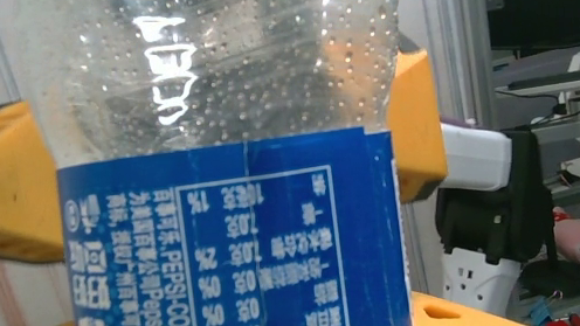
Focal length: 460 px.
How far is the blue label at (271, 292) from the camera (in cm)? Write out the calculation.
Actual span ≈ 4.0 cm
Edges: (76, 316), (404, 276)
Span in pixels = √((404 - 76)² + (316 - 276)²) = 330 px
Distance = focal length × actual span / span in pixels = 460 × 4.0 / 330 = 5.6 cm
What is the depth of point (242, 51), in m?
0.062
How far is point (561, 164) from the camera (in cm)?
125.6
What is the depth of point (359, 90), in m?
0.065
